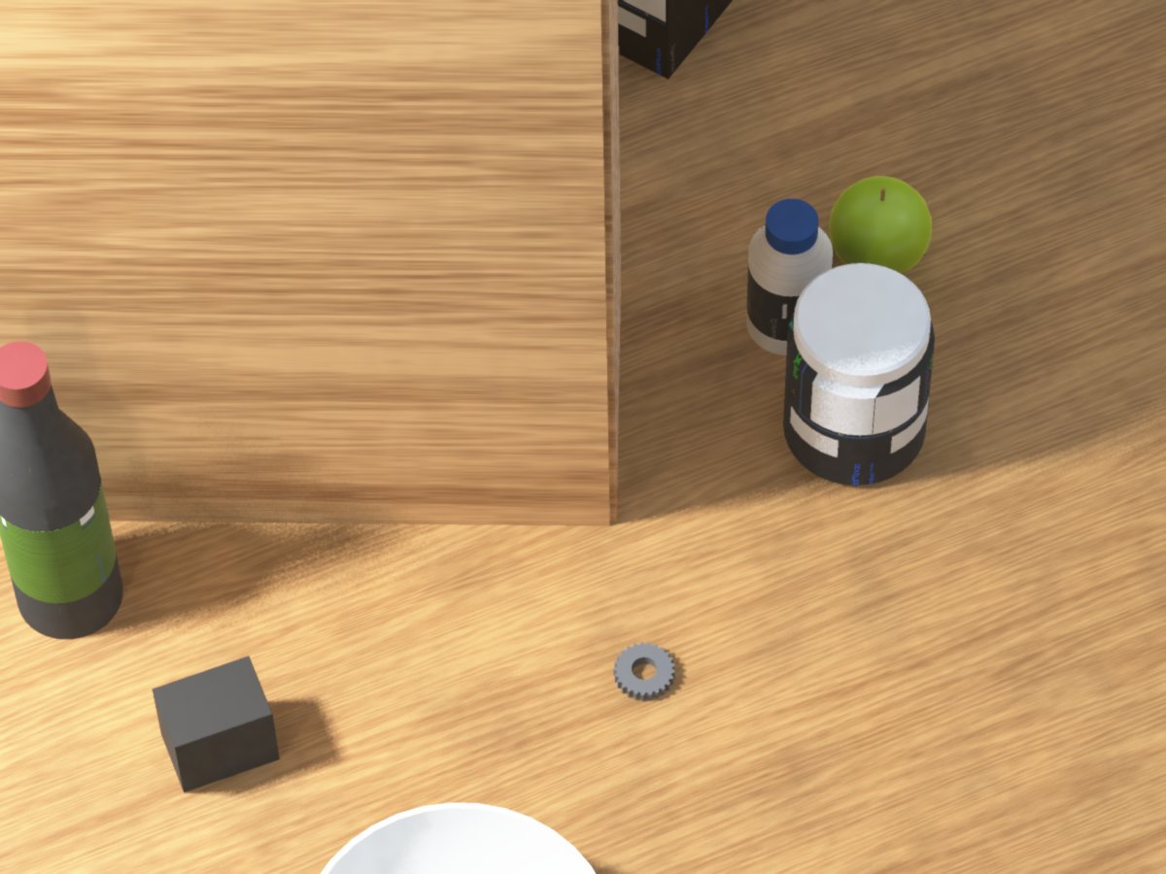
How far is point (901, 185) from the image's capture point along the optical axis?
97.08 inches

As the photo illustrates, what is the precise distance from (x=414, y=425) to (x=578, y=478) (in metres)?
0.103

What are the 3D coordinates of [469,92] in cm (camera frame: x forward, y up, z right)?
(206.6, 16.8, -5.5)

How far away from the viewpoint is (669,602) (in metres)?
2.375

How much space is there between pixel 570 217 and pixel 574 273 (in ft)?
0.163

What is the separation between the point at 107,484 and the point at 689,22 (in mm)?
469

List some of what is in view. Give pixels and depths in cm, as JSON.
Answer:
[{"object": "jar", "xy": [858, 374], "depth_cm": 231.9}, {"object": "bottle", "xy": [783, 269], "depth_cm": 240.0}]

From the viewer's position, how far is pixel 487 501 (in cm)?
238.3

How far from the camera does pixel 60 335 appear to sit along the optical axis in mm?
2251

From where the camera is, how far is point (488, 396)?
7.522 feet

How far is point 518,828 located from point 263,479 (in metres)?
0.263

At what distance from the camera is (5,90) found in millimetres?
2072

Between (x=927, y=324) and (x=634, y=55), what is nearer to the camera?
(x=927, y=324)

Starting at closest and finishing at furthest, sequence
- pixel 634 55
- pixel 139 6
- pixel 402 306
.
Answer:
pixel 139 6 → pixel 402 306 → pixel 634 55

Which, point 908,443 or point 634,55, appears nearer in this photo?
point 908,443

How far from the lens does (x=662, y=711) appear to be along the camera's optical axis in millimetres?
2337

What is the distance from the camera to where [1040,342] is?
2.467m

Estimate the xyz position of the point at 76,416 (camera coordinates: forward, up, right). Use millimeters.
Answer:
(2317, 11, -277)
